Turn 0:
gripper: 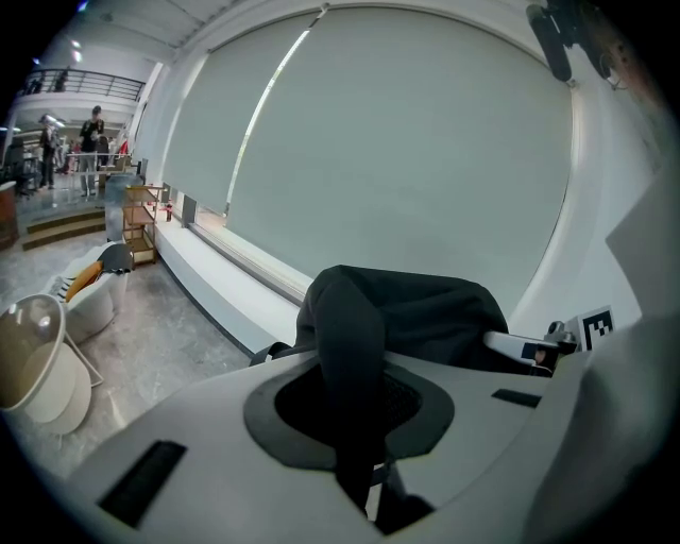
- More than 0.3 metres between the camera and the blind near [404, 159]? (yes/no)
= Yes.
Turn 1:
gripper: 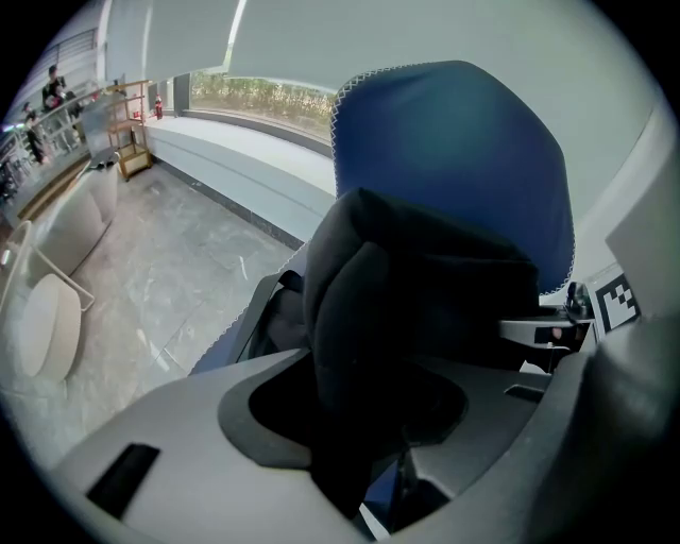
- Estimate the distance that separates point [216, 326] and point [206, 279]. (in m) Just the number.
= 0.219
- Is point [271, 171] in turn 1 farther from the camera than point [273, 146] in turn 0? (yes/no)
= No.
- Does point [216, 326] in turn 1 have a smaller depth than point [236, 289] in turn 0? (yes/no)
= Yes.
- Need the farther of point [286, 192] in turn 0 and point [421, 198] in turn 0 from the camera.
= point [286, 192] in turn 0
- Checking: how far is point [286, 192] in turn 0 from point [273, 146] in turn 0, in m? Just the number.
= 0.304
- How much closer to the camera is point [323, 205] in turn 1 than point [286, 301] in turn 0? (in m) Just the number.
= 0.502
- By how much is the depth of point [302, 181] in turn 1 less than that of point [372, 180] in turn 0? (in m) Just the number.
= 0.124
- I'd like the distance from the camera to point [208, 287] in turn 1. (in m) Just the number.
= 0.572
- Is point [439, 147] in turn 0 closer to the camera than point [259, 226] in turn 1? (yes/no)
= Yes.
